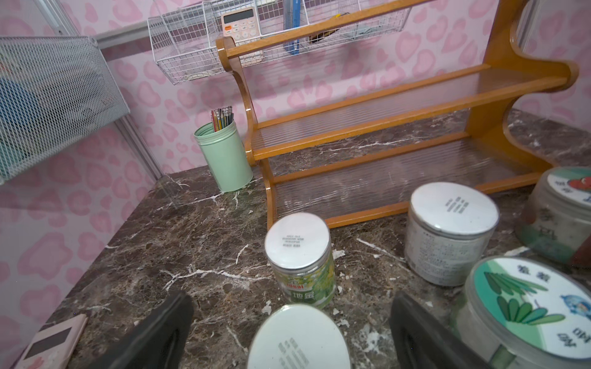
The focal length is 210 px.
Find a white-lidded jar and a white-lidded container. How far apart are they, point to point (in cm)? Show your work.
White-lidded jar: at (452, 213), depth ≈ 23.5 cm
White-lidded container: at (298, 339), depth ≈ 16.1 cm
Gap in the image plane ≈ 19.7 cm
Depth gap = 23.5 - 16.1 = 7.4 cm
Distance = sqrt(gap in the image plane^2 + depth gap^2) = sqrt(19.7^2 + 7.4^2) = 21.0 cm
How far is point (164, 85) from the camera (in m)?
0.616
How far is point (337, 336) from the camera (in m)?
0.160
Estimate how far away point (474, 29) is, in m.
0.581
